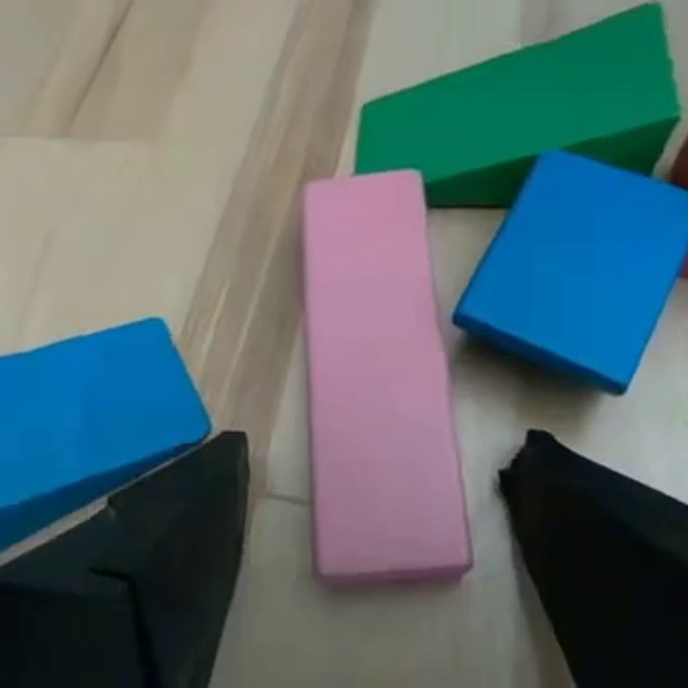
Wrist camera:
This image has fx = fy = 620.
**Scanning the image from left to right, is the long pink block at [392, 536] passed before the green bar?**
Yes.

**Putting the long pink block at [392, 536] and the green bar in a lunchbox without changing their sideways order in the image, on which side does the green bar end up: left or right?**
Right.

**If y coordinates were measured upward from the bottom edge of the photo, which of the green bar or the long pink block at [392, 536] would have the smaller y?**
The long pink block.

